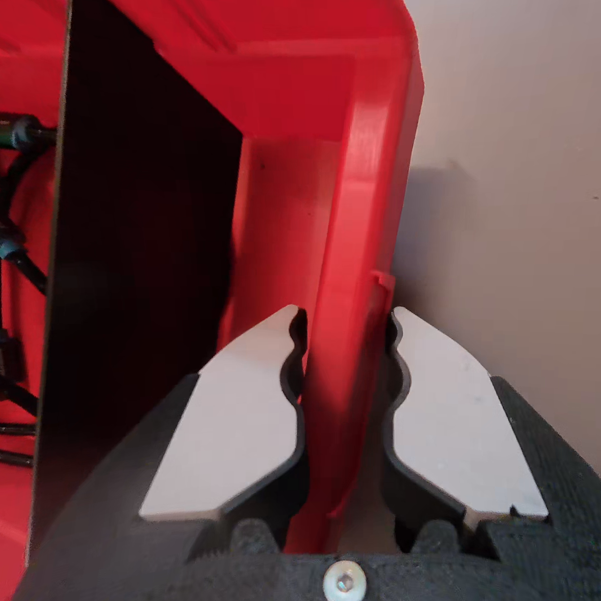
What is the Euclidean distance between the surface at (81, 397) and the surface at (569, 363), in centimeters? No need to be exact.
About 17 cm apart.
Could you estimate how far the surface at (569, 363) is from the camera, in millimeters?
It's about 121 mm away.
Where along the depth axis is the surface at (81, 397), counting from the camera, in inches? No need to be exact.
Its depth is about 5 in.
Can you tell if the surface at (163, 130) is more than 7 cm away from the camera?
Yes.
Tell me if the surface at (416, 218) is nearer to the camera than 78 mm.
No.
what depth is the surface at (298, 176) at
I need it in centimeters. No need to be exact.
I'd say 16 cm.
